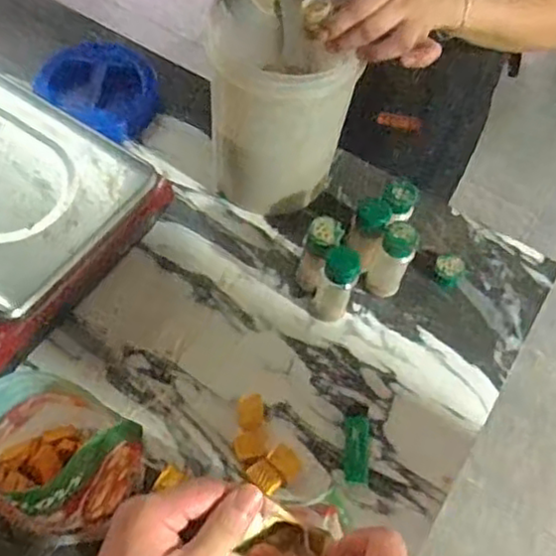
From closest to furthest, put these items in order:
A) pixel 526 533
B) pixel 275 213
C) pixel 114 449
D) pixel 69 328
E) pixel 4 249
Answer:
pixel 114 449 < pixel 4 249 < pixel 69 328 < pixel 275 213 < pixel 526 533

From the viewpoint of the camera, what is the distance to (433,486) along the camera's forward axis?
0.689 m

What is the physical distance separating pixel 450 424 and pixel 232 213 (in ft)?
1.156

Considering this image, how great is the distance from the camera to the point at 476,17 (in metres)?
0.734

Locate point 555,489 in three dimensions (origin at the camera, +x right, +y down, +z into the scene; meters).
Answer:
(0.632, 0.484, 1.619)

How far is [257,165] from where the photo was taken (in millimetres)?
782

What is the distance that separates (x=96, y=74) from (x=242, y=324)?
1.389 feet

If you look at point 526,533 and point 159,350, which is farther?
point 526,533

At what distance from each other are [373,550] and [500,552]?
1256mm

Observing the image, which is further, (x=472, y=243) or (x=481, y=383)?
(x=472, y=243)

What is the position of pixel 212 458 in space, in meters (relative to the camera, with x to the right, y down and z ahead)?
(-0.064, 0.177, 0.677)

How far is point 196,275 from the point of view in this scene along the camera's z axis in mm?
788

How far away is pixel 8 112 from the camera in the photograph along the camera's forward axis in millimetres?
754

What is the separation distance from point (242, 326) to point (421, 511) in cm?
26.0

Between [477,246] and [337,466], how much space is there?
0.340 m

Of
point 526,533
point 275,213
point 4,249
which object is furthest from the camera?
point 526,533

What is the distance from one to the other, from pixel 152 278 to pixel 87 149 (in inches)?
6.28

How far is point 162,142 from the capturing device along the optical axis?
36.14 inches

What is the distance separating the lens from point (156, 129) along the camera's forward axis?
91.9 centimetres

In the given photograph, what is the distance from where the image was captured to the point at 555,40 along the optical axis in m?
0.819

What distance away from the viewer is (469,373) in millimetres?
763

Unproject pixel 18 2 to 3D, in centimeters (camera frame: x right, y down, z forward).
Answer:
(-42.0, -44.5, 108.3)

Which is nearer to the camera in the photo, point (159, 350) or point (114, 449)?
point (114, 449)
